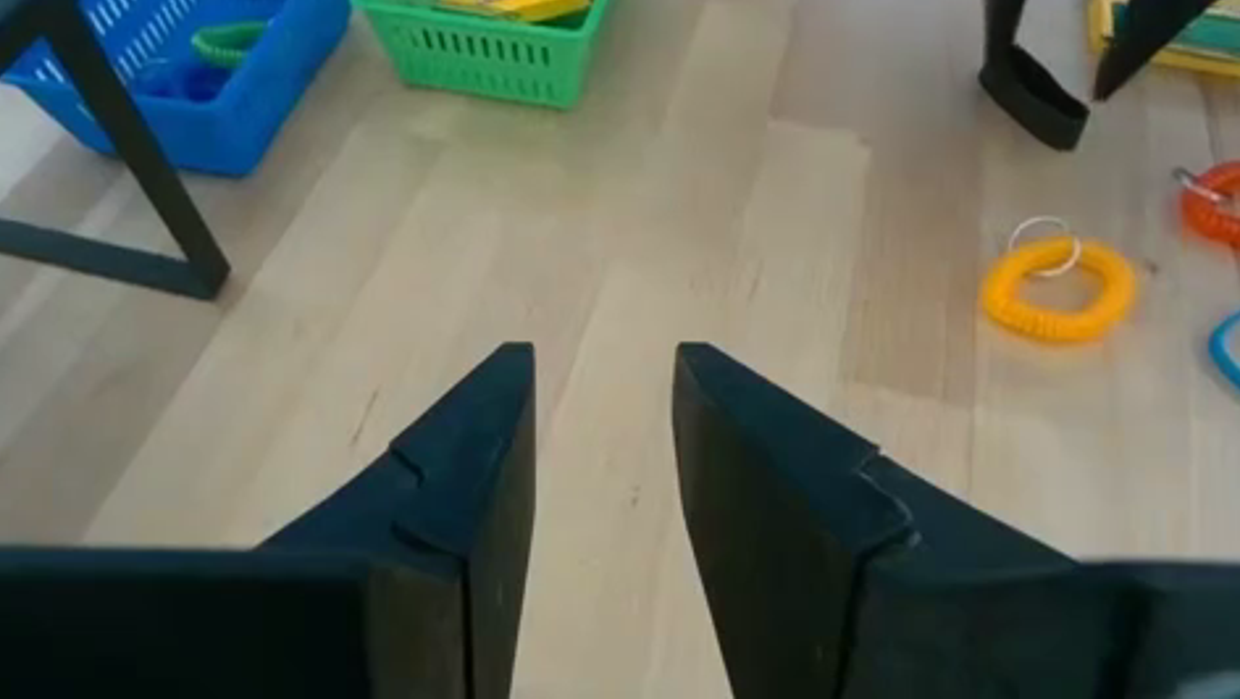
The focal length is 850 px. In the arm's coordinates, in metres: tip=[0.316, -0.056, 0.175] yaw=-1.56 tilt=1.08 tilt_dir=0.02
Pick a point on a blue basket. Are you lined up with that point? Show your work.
Blue basket: pixel (200, 30)
Going straight down, the gripper lands: below the image
Error right in the image: about -0.175 m
Error up in the image: about 0.298 m
Image right, in the arm's axes = (cos(yaw), sin(yaw)) = (cos(-1.56), sin(-1.56)) = (0.011, -1.000)
Image up, in the arm's axes = (-sin(yaw), cos(yaw)) = (1.000, 0.011)
Move = error right * image right + error up * image up = -0.175 * (0.011, -1.000) + 0.298 * (1.000, 0.011) = (0.296, 0.178) m
Target = tip + move = (0.316, -0.056) + (0.296, 0.178) = (0.612, 0.122) m
Length of the move = sqrt(0.296^2 + 0.178^2) = 0.345 m
Lined up (within 0.02 m)? 0.345 >= 0.02, so no
